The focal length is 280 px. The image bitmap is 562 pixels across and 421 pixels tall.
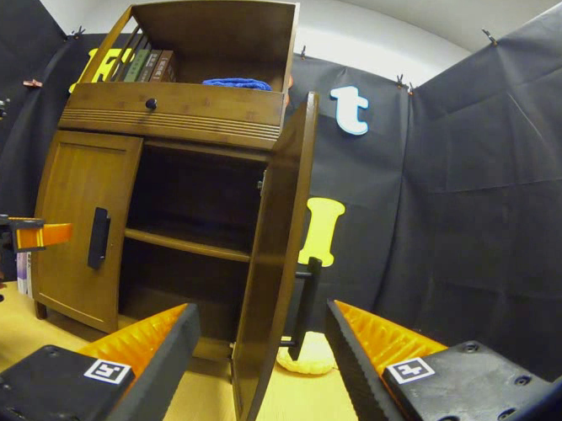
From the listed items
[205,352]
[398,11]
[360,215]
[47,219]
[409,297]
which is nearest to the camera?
[47,219]

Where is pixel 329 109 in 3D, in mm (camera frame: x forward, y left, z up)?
(1100, -219, 497)

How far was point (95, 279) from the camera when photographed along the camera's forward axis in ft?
1.504

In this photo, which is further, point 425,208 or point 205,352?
point 425,208

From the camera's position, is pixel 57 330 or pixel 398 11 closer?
pixel 57 330

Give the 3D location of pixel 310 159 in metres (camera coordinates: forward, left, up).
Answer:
(0.222, -0.025, 0.048)

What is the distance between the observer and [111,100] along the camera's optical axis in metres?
0.473

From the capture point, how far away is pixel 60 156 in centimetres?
44.9

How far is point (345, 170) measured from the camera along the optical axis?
1107mm

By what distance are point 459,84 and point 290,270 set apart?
114.5 cm

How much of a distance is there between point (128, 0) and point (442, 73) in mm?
2327

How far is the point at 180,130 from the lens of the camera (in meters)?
0.479

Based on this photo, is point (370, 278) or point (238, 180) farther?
point (370, 278)

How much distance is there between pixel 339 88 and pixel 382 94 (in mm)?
244

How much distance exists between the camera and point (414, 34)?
1628 millimetres

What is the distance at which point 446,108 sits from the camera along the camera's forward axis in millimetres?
911

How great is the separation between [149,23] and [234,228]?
2.952 feet

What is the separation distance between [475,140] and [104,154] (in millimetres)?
1119

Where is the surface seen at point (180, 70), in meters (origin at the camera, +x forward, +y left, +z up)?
(0.861, 0.385, 0.612)

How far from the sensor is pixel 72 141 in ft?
1.489

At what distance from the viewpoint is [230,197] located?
86.1 centimetres

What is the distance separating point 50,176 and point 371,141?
1186 millimetres

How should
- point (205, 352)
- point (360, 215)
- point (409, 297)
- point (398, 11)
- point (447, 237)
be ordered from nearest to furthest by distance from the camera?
point (205, 352), point (447, 237), point (409, 297), point (360, 215), point (398, 11)
